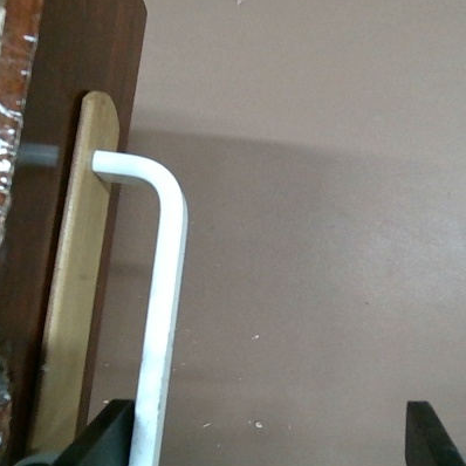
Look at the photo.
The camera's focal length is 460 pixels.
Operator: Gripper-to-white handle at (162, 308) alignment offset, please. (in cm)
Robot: left 3.2, up 4.8
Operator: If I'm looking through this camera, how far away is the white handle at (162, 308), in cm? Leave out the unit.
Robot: 13.8
